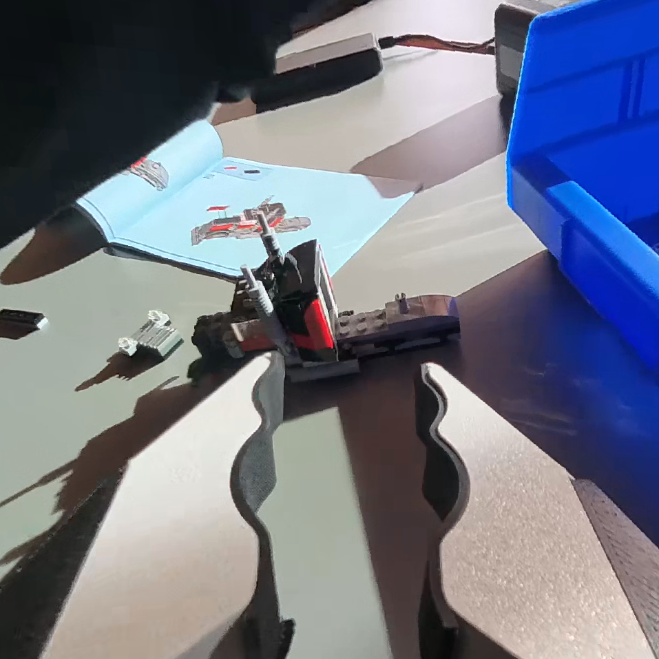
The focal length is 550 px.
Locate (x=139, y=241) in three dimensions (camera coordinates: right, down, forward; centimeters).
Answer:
(-13.5, -5.7, 41.9)

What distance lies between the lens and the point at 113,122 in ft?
0.57

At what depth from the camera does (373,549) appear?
187mm

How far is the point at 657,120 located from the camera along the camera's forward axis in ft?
0.89

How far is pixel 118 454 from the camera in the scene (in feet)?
0.85

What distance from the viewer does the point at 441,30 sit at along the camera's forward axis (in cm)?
62.0

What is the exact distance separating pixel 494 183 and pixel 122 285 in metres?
0.25

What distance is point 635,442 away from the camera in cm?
19.5

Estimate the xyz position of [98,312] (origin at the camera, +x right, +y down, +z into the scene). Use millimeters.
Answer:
(-145, -5, 364)

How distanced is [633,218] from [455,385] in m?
0.23

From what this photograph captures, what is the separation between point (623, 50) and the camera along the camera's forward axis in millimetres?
254

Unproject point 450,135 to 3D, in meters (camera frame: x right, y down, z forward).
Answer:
(0.090, -0.135, 0.430)

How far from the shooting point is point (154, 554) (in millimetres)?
75

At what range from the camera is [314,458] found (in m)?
0.23

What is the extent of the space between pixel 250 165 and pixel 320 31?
34.7cm
